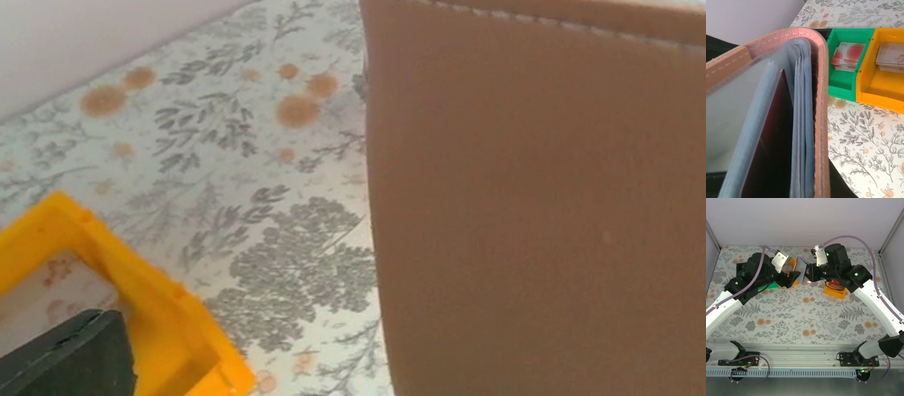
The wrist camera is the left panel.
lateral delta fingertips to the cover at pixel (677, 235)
That's 2.6 cm right.
